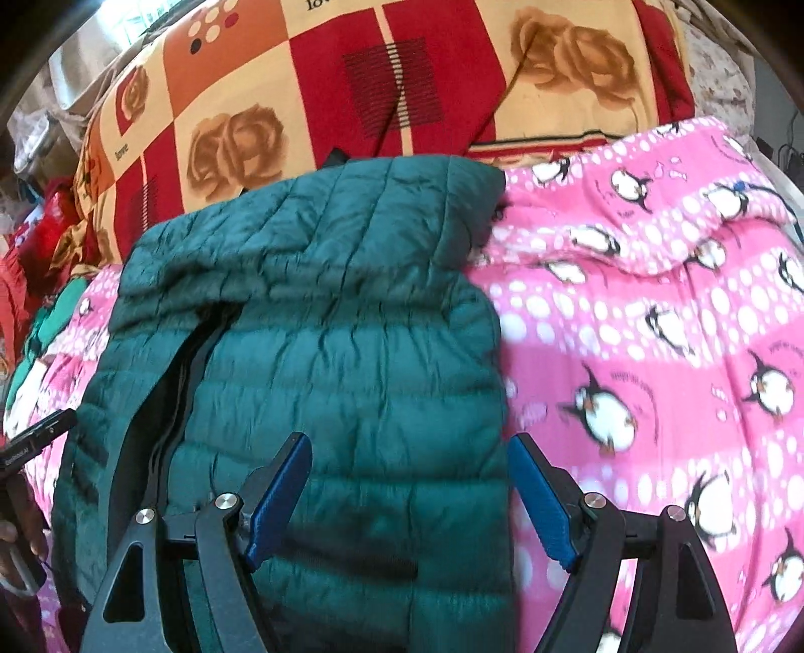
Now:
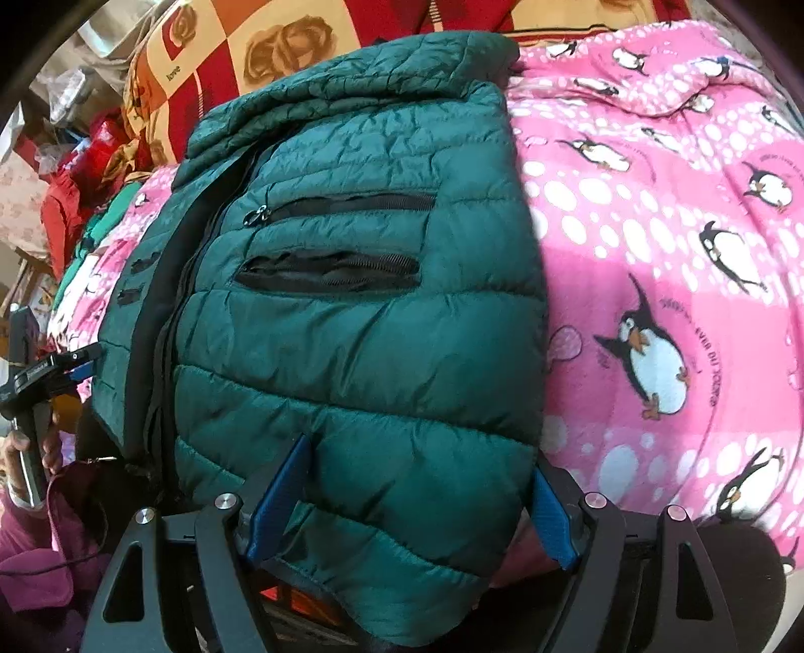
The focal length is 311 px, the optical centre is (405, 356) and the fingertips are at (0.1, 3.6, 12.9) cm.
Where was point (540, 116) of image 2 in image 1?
[538, 336]
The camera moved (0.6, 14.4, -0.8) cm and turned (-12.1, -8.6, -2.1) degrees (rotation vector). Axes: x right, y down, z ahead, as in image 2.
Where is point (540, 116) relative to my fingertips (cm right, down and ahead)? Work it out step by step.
In image 1: (538, 336)
Lens distortion: too large to triangulate
Estimated depth ≈ 17.3 cm
Right of the camera ≈ 10.8 cm
Down from the camera ≈ -19.0 cm
From the fingertips = (right, down, depth) − fingertips = (10.8, -19.0, 17.3) − (0.1, 3.6, 12.9) = (10.7, -22.6, 4.4) cm
Is that point where the fingertips would close? no
